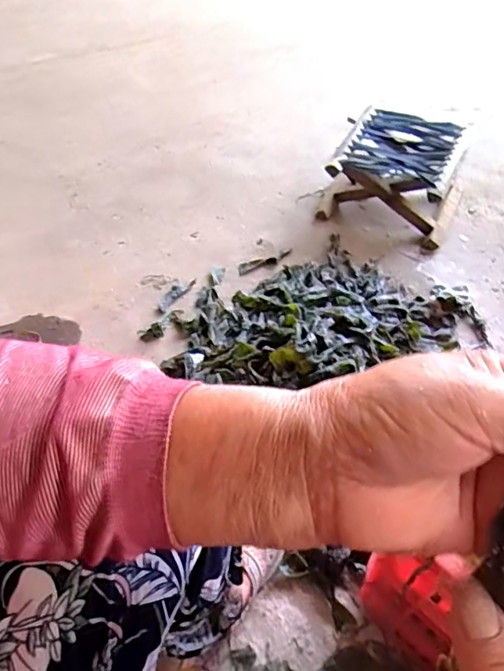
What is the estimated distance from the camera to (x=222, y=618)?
462 mm

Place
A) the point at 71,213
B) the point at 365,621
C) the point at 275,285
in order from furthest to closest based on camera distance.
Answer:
the point at 71,213 → the point at 275,285 → the point at 365,621

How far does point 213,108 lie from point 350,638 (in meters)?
1.24

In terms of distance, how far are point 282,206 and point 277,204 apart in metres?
0.01

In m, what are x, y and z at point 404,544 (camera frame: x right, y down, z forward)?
(0.052, 0.071, 0.171)

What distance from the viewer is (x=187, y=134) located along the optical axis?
1.29 meters

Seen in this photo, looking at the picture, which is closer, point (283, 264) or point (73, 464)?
point (73, 464)

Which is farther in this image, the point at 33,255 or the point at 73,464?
the point at 33,255

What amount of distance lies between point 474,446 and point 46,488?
0.15 m

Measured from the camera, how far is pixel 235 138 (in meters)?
1.26

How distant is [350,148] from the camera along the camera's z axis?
99.1 centimetres

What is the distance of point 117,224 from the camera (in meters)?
1.07

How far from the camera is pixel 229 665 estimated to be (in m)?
0.56

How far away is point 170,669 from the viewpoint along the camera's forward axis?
1.707ft

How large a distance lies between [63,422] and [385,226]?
972mm

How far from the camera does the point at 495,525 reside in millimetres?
173

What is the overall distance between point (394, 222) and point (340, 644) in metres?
0.79

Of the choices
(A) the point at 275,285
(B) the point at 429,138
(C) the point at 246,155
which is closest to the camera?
(A) the point at 275,285

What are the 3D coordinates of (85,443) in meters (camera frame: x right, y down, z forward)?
(-0.062, 0.040, 0.186)

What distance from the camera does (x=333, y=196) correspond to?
1.08 m

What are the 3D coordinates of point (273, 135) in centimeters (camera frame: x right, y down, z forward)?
(5.7, -52.5, 131.9)

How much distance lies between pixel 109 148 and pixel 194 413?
3.731ft

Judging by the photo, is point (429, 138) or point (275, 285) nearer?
point (275, 285)
